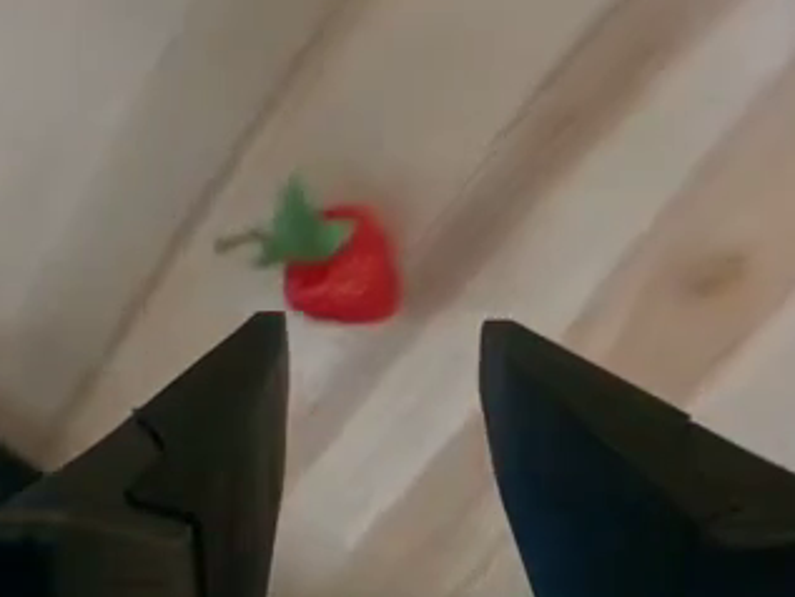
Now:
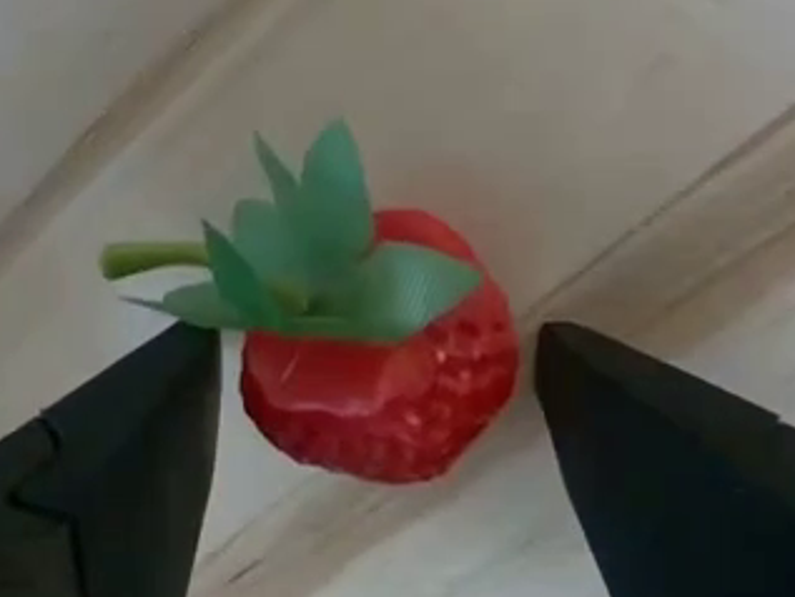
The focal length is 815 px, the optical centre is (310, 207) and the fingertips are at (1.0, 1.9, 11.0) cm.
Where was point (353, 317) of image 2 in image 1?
[313, 253]
